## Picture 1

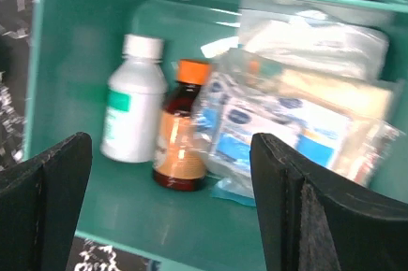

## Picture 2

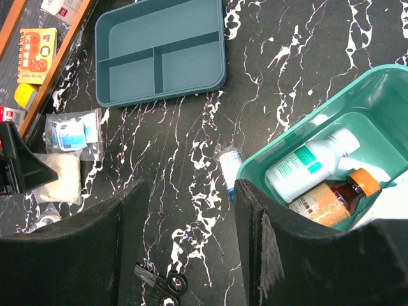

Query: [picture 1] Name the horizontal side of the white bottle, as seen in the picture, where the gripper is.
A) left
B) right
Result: B
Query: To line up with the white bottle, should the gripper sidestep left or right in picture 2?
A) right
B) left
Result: A
